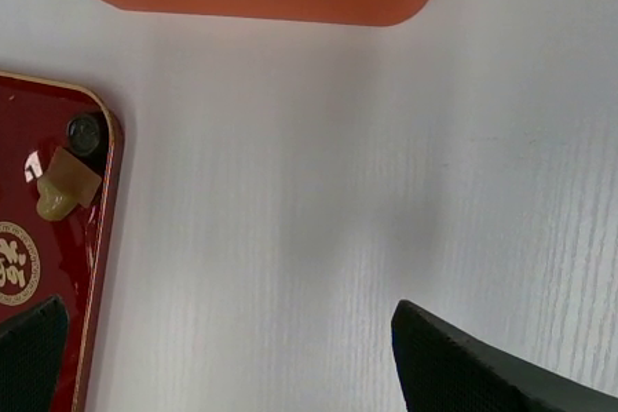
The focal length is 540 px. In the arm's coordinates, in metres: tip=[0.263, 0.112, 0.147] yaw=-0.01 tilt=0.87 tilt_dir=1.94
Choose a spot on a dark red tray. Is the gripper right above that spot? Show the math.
Dark red tray: at (4, 121)
Going straight down, the gripper lands at: (338, 261)
Gap right in the image ≈ -0.217 m
Gap up in the image ≈ 0.080 m
Image right, in the arm's axes = (cos(yaw), sin(yaw)) = (cos(-0.01), sin(-0.01)) = (1.000, -0.010)
Image up, in the arm's axes = (-sin(yaw), cos(yaw)) = (0.010, 1.000)
Move = gap right · image right + gap up · image up = -0.217 · (1.000, -0.010) + 0.080 · (0.010, 1.000) = (-0.216, 0.082) m
Goal = tip + move = (0.263, 0.112) + (-0.216, 0.082) = (0.047, 0.194) m
Distance to move = √((-0.216)² + 0.082²) = 0.231 m
Lined up (within 0.02 m)? 0.231 ≥ 0.02, so no
